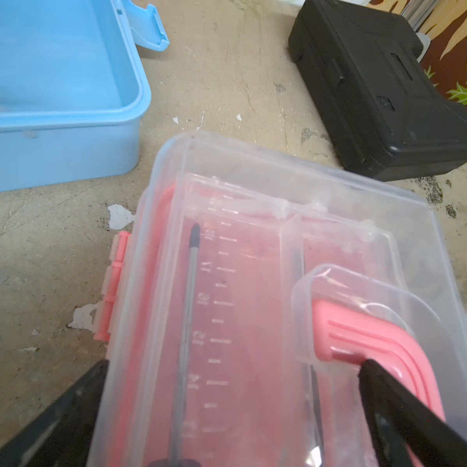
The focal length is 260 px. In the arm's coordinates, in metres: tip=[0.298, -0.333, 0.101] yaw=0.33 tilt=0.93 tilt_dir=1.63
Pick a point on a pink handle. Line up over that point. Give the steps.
Pink handle: pixel (374, 336)
Spot straight below the gripper: (192, 367)
Offset right in the image ≈ 0.054 m
Offset up in the image ≈ 0.013 m
Image right, in the arm's axes = (cos(yaw), sin(yaw)) = (cos(0.33), sin(0.33)) = (0.946, 0.324)
Image up, in the arm's axes = (-sin(yaw), cos(yaw)) = (-0.324, 0.946)
Move = offset right × image right + offset up × image up = 0.054 × (0.946, 0.324) + 0.013 × (-0.324, 0.946) = (0.047, 0.030) m
New position = tip + move = (0.298, -0.333) + (0.047, 0.030) = (0.345, -0.303) m
Distance to move = √(0.047² + 0.030²) = 0.056 m
Lined up already (within 0.02 m)? 0.056 ≥ 0.02, so no
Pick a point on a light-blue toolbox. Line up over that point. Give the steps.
Light-blue toolbox: pixel (31, 81)
Spot straight below the gripper: (192, 367)
Offset right in the image ≈ -0.152 m
Offset up in the image ≈ 0.211 m
Image right, in the arm's axes = (cos(yaw), sin(yaw)) = (cos(0.33), sin(0.33)) = (0.946, 0.324)
Image up, in the arm's axes = (-sin(yaw), cos(yaw)) = (-0.324, 0.946)
Move = offset right × image right + offset up × image up = -0.152 × (0.946, 0.324) + 0.211 × (-0.324, 0.946) = (-0.212, 0.150) m
New position = tip + move = (0.298, -0.333) + (-0.212, 0.150) = (0.086, -0.183) m
Distance to move = √((-0.212)² + 0.150²) = 0.260 m
Lined up already (within 0.02 m)? 0.260 ≥ 0.02, so no
